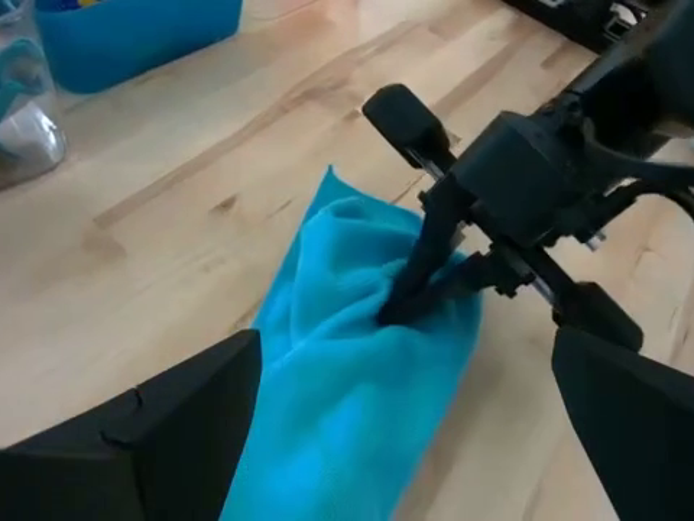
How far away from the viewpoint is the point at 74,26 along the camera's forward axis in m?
0.316

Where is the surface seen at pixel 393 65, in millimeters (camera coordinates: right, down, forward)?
(46, -190, 457)

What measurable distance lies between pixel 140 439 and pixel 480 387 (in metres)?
0.251

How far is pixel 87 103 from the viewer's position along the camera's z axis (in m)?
0.355

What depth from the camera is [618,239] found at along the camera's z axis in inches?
14.84

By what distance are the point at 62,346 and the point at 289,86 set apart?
272 millimetres

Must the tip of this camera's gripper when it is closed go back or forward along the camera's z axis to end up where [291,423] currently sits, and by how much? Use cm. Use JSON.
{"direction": "forward", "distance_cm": 12.1}

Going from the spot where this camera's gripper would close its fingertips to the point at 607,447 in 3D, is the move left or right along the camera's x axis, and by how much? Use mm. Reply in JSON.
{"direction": "right", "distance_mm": 34}

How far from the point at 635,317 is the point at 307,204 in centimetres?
25.4

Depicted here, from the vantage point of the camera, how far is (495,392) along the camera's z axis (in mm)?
280

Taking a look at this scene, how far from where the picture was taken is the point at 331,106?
406mm

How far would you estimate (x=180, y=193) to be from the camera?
0.324 m

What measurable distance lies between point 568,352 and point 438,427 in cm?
17.9

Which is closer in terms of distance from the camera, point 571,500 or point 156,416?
point 156,416

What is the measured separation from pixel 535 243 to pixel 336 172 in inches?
6.85

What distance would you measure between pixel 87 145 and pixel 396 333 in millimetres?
251

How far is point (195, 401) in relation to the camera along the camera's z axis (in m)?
0.075

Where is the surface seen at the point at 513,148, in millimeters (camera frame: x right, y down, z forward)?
(73, -49, 200)

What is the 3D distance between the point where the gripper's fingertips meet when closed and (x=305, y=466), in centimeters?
13.7

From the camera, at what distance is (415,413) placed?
0.249 metres

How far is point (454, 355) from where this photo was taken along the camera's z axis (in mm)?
271

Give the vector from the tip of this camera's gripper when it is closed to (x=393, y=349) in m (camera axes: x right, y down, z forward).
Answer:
(0.011, 0.028, 0.146)

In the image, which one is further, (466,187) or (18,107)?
(18,107)

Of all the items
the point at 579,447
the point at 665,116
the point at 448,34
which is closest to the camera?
the point at 665,116

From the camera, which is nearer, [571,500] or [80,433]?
[80,433]

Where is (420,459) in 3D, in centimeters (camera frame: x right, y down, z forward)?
(3.9, 10.5, 24.3)

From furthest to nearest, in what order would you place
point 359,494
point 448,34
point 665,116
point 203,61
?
point 448,34
point 203,61
point 359,494
point 665,116
